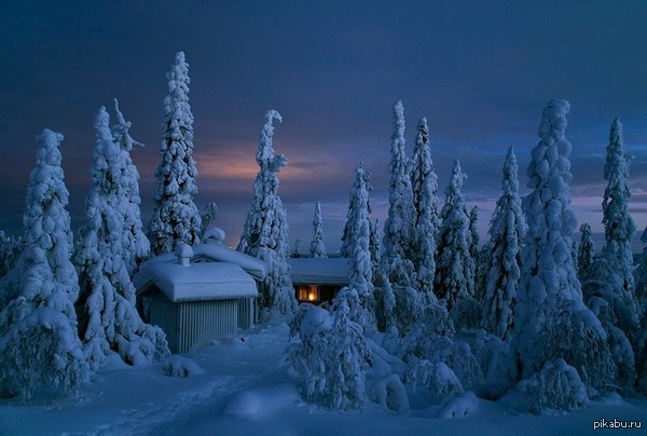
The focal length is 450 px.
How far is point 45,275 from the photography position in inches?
534

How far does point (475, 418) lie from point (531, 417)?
1.27 meters

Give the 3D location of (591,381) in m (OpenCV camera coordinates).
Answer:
(6.87, 4.19, 11.47)

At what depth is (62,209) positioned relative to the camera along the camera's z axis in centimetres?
1410

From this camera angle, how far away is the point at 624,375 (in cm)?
1279

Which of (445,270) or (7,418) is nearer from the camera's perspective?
(7,418)

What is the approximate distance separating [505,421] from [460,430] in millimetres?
1315

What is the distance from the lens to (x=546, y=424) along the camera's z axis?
9.85 m

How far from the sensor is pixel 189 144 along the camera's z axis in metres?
29.0

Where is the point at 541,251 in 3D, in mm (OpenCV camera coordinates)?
(6137, 955, 12570)

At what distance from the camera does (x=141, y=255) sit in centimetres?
2561

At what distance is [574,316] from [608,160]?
20.4 metres

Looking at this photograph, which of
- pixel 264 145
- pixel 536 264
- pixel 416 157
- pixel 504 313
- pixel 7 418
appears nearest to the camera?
pixel 7 418

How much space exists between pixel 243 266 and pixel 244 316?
341 cm

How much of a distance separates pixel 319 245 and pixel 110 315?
4707 cm

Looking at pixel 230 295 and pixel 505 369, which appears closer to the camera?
pixel 505 369

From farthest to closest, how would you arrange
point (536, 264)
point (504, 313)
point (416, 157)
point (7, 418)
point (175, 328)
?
point (416, 157) → point (504, 313) → point (175, 328) → point (536, 264) → point (7, 418)

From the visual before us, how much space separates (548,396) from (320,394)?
18.4 ft

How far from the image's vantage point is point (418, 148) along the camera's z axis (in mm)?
37500

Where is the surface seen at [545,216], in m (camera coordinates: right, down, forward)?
(6.20, -0.05, 12.52)

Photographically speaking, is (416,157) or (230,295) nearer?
(230,295)

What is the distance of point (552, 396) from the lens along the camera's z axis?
10570mm

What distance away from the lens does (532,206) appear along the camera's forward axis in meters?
12.7
